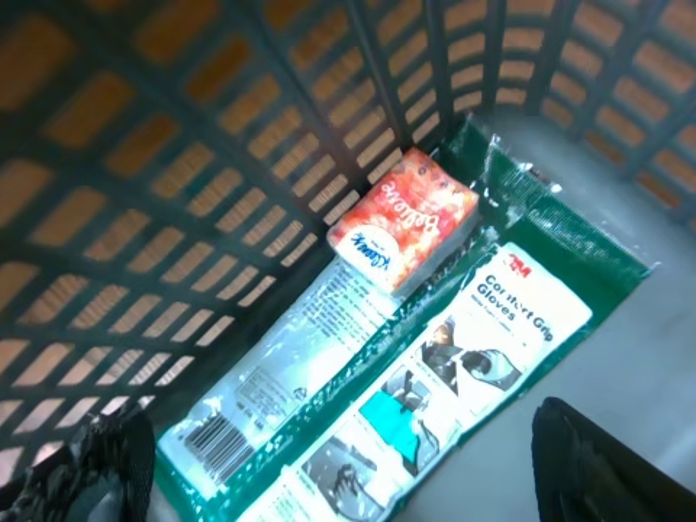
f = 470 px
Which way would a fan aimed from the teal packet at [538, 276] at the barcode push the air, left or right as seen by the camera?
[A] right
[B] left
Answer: B
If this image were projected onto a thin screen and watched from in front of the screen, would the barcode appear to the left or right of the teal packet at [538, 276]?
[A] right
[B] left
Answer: B
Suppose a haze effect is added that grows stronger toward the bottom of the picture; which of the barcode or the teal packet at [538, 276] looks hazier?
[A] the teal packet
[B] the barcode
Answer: B
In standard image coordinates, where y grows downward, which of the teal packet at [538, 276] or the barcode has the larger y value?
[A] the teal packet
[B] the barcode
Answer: B
